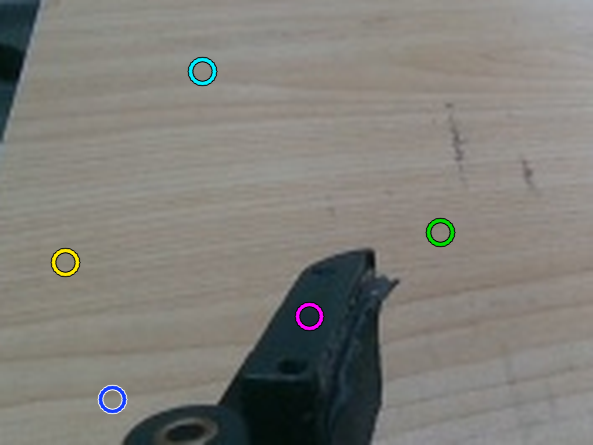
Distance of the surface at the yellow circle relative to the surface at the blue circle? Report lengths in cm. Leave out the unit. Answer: 5.2
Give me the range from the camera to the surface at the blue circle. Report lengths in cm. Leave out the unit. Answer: 19.9
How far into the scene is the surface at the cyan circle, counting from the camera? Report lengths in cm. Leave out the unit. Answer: 28.6
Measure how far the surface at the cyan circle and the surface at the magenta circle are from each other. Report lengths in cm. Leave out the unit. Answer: 21.3
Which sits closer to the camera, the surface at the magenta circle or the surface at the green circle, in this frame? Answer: surface at the magenta circle
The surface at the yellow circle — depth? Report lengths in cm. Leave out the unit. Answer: 23.3
